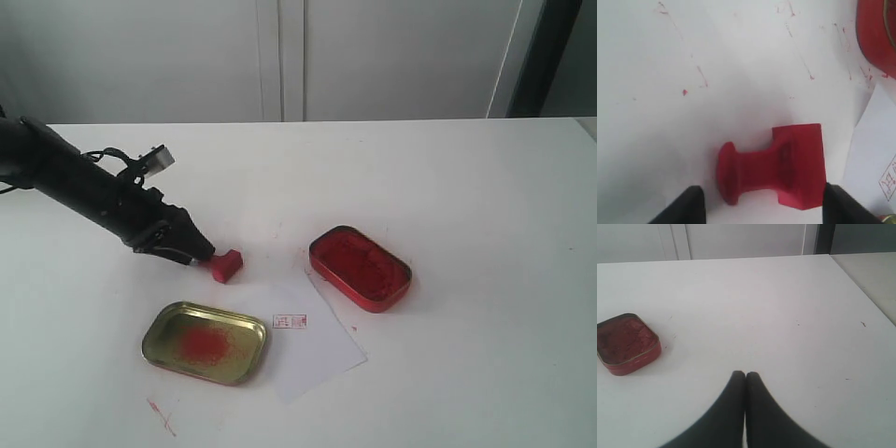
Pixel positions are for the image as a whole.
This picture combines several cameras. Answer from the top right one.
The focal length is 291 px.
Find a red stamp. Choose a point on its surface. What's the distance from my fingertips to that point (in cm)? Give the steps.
Where the fingertips would meet: pixel (763, 206), depth: about 12.0 cm
Red stamp: pixel (776, 168), depth: about 15.3 cm
Ahead = object depth - fingertip depth = 15.3 - 12.0 = 3.3 cm
Right of the fingertips: about 0.7 cm
Down from the fingertips: about -1.1 cm
Distance = sqrt(ahead^2 + right^2 + down^2) = sqrt(3.3^2 + 0.7^2 + (-1.1)^2) = 3.5 cm
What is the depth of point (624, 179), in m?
0.12
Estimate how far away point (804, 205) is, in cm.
14.6
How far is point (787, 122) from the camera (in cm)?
17.5
